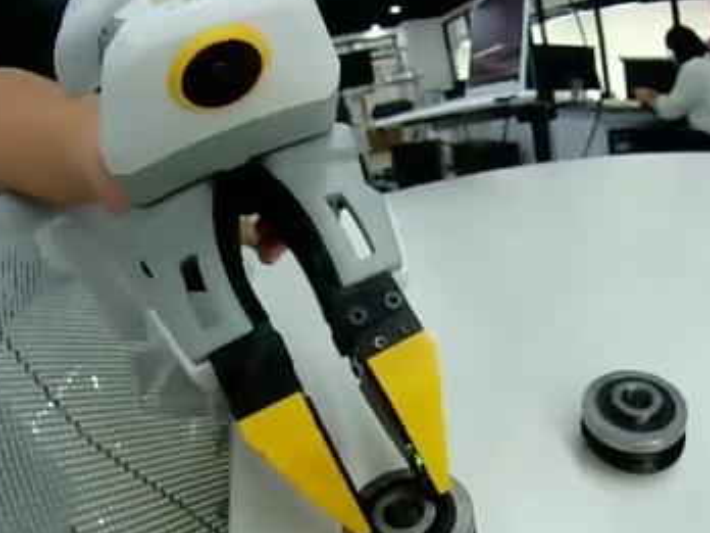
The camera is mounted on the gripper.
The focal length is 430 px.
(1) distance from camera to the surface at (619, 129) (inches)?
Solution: Around 70.3 inches.
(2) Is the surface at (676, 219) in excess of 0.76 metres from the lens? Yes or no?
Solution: no
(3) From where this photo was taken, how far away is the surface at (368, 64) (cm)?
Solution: It's about 332.7 centimetres away.
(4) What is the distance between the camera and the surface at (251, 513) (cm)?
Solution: Close to 15.0 centimetres.
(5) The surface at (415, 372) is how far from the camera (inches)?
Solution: Roughly 4.8 inches from the viewpoint.
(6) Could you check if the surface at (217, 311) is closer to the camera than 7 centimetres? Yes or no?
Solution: no
